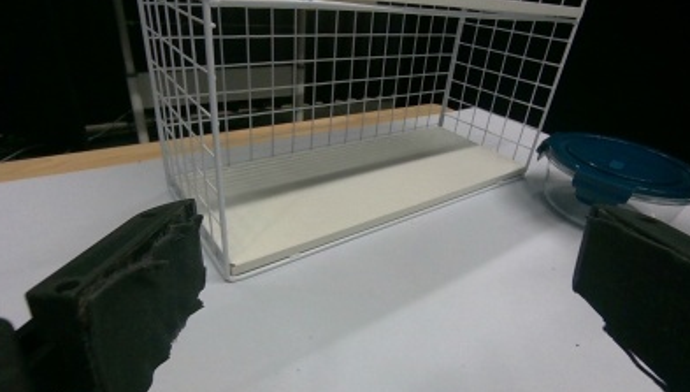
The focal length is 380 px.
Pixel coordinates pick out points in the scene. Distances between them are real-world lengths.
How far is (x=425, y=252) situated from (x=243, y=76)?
1.658 m

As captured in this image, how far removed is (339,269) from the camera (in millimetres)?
307

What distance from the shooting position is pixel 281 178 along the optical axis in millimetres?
401

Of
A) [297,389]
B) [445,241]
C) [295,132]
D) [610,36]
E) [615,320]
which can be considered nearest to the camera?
[615,320]

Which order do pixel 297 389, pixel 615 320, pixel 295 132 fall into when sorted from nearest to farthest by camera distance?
pixel 615 320, pixel 297 389, pixel 295 132

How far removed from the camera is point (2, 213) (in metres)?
0.332

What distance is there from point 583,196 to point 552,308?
0.146 metres

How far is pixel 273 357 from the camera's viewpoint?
23.2cm

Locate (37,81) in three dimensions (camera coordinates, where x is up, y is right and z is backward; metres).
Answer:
(0.360, -0.971, -1.222)

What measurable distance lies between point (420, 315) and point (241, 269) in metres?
0.136

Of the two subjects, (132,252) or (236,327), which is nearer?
(132,252)

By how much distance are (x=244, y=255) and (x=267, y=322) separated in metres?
0.059

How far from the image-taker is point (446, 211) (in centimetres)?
40.1

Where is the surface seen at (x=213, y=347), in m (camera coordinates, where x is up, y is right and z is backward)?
(-0.094, -0.081, -0.235)

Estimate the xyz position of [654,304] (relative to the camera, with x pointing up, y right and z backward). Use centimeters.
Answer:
(-2.0, 5.8, -6.9)

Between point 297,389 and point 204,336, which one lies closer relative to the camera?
point 297,389

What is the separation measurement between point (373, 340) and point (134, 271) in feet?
0.687

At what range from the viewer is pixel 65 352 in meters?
0.056

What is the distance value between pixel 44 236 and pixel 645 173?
21.47 inches

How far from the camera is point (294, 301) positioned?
27.4 centimetres

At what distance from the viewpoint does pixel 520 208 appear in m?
0.421

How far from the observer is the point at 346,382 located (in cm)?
22.2

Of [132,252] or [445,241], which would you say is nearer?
[132,252]
